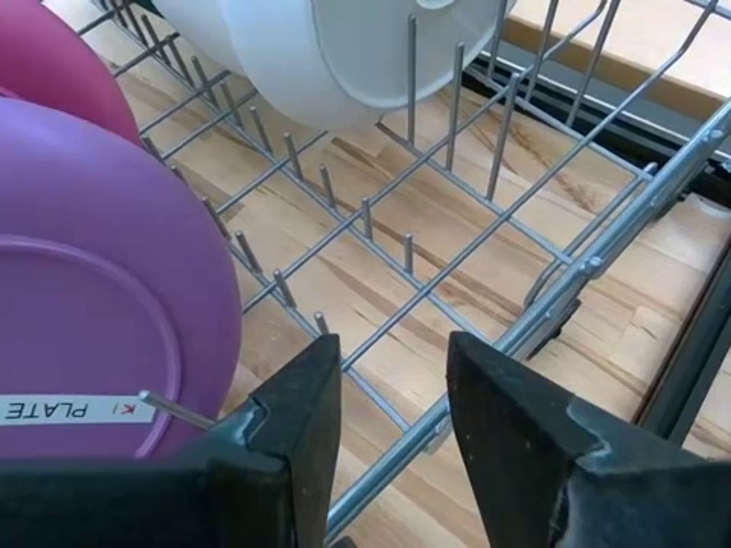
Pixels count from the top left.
- Which has the lower depth value, point x=252, y=340 or point x=552, y=159? Answer in a sentence.
- Of the two, point x=252, y=340 and point x=552, y=159, the one nearest the camera is point x=252, y=340.
- Looking at this photo, what's the depth of point x=308, y=317? Answer in a sentence.
- Along the camera's viewing axis, point x=308, y=317 is 31.9 centimetres out.
- Point x=98, y=340: less than 30 centimetres from camera? Return a boolean.
- true
